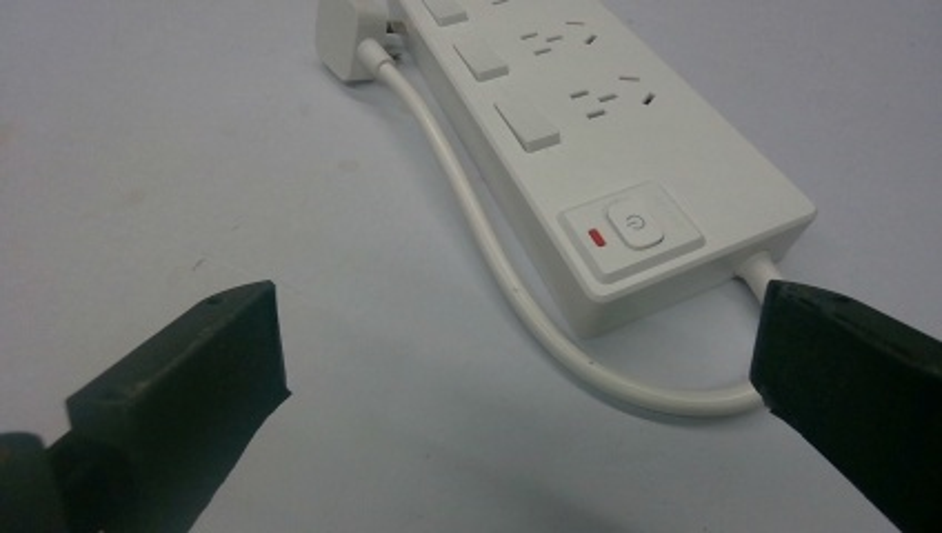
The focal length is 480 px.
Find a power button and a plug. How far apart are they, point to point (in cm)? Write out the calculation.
Power button: pixel (632, 220), depth: about 15.1 cm
Plug: pixel (338, 27), depth: about 22.0 cm
Offset in the image plane: about 14.6 cm
Depth offset = 22.0 - 15.1 = 6.9 cm
Straight-line distance = sqrt(offset in the image plane^2 + depth offset^2) = sqrt(14.6^2 + 6.9^2) = 16.1 cm
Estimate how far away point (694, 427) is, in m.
0.142
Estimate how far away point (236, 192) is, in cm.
19.8
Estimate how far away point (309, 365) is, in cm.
15.6
